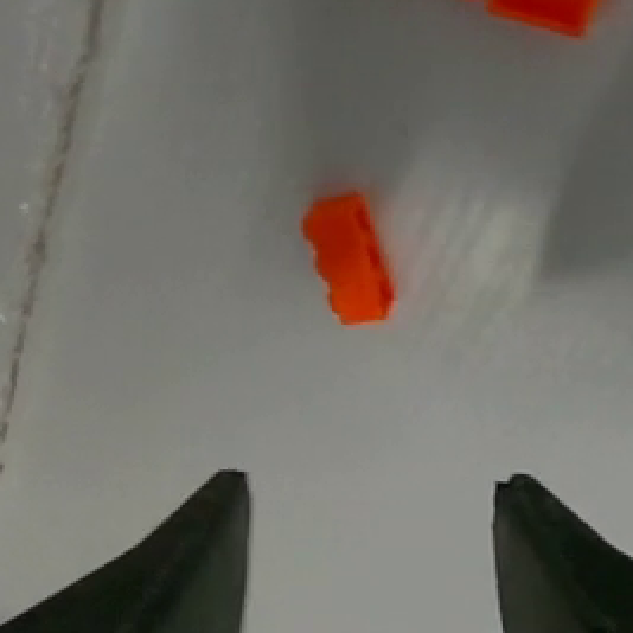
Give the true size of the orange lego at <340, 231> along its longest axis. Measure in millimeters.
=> Roughly 25 mm.
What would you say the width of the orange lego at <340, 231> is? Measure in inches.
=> Roughly 0.5 in.
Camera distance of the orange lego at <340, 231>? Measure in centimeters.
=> Roughly 17.2 cm.
